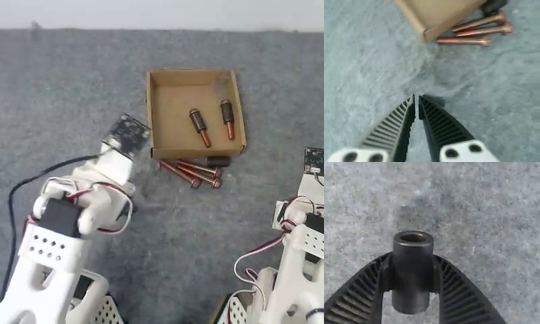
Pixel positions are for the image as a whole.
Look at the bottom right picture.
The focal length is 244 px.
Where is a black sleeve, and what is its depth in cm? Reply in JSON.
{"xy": [411, 275], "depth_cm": 11.2}
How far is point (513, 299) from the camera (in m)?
0.148
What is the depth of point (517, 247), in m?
0.147
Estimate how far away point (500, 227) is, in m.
0.146
